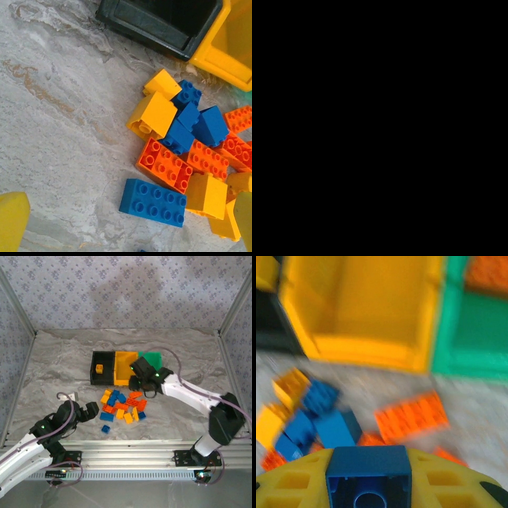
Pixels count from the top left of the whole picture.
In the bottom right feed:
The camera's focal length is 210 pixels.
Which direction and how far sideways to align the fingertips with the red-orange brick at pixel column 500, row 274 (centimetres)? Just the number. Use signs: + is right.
+11
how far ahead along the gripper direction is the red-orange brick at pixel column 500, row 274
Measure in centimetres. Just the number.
12
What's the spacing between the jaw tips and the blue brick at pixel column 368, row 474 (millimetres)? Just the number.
25
